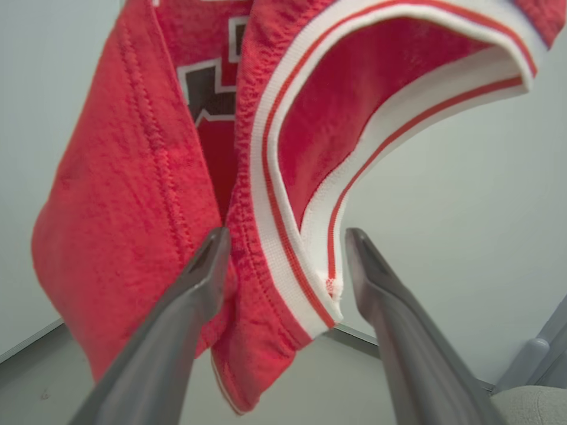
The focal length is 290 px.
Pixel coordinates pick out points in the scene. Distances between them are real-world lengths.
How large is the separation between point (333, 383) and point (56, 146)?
756 millimetres

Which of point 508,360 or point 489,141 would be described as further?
point 508,360

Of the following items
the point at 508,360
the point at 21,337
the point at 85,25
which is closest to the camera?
the point at 85,25

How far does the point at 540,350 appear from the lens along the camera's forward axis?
0.563m

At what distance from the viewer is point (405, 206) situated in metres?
0.588

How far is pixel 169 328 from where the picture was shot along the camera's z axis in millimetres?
68

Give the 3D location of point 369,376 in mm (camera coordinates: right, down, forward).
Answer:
(209, 399, 701)

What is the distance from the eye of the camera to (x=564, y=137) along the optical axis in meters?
0.459

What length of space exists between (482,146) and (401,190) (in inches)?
6.07

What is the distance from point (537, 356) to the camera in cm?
56.8

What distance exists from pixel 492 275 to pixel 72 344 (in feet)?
3.019

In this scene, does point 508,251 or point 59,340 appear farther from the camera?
point 59,340

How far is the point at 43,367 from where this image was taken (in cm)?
58.5

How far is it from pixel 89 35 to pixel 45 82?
116 millimetres

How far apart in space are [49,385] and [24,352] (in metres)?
0.121

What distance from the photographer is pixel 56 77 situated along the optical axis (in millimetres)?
464

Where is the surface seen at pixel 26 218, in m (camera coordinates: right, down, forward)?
(-0.456, 0.011, 0.490)

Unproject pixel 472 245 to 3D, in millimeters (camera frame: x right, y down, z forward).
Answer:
(368, 65, 565)

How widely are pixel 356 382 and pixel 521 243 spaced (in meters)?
0.462

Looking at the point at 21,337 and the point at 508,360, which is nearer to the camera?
the point at 21,337

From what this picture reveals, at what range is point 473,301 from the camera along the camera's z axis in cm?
59.8

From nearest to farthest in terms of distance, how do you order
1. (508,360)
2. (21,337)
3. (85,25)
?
(85,25) → (21,337) → (508,360)

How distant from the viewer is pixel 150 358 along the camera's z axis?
2.43 inches
